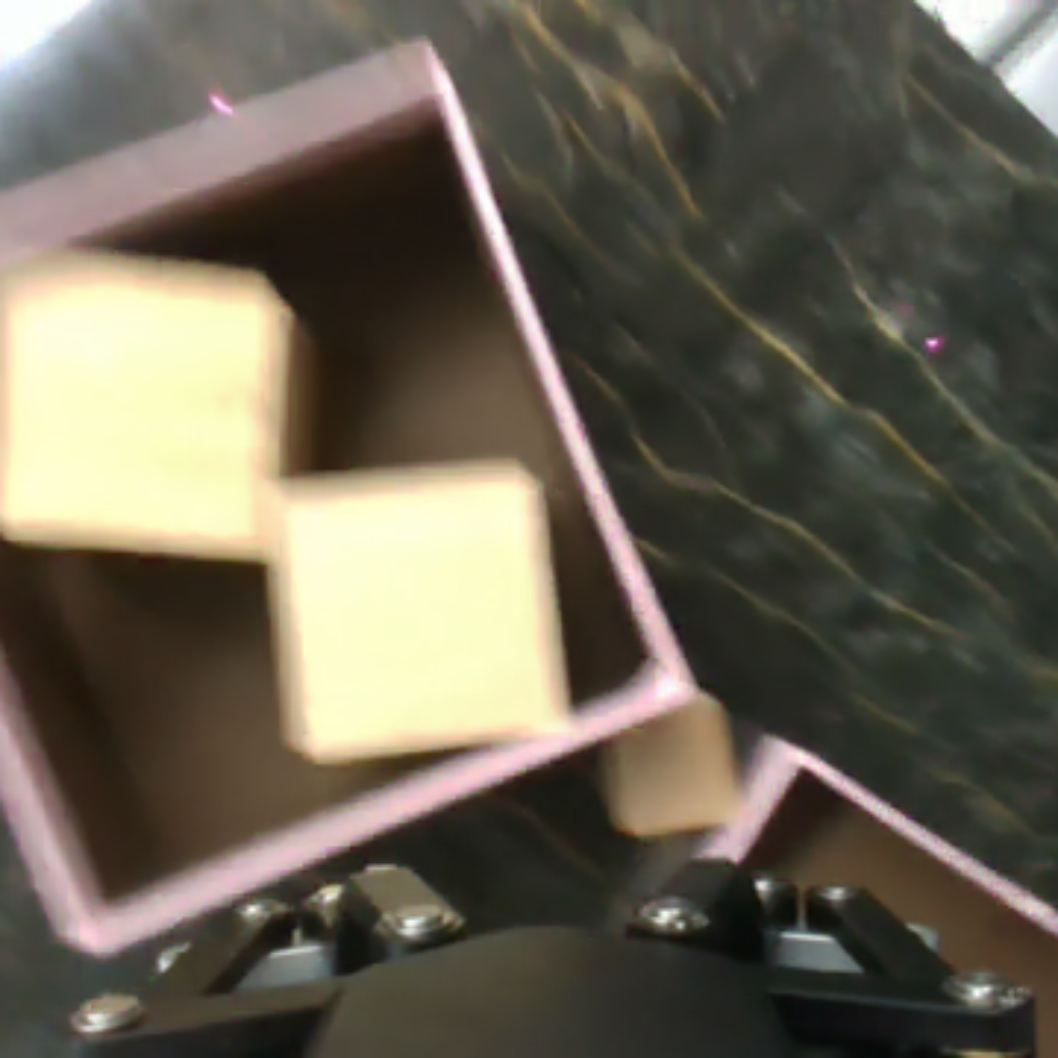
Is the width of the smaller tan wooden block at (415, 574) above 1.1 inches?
yes
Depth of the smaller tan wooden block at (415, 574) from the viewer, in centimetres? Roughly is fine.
Depth: 30 centimetres.
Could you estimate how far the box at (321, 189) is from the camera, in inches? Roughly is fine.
13 inches.
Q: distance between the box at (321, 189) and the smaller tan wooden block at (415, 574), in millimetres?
~105 millimetres
